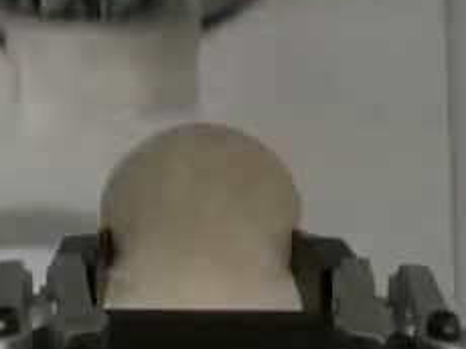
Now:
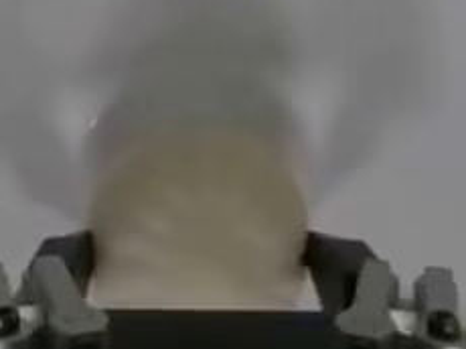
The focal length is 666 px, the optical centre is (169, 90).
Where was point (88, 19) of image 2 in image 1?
out of view
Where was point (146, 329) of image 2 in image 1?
on the gripper
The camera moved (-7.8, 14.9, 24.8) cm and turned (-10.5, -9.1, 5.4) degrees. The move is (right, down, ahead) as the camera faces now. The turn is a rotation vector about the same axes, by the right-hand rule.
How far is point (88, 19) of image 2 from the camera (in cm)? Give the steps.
In image 1: out of view, so can't triangulate
Depth: about 23.3 cm
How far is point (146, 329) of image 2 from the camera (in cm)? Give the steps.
In image 1: it moves with the camera, so can't triangulate
Depth: about 16.7 cm
